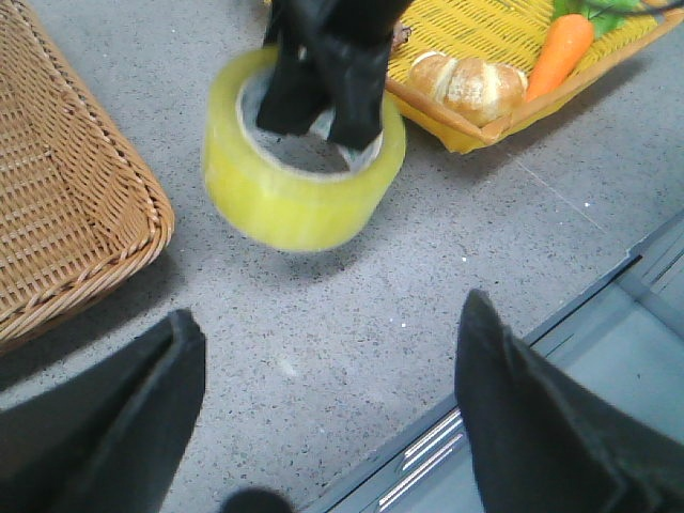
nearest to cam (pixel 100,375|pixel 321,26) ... pixel 100,375
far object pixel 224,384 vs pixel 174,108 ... pixel 174,108
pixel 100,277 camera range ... 27.5 centimetres
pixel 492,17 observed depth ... 55.7 centimetres
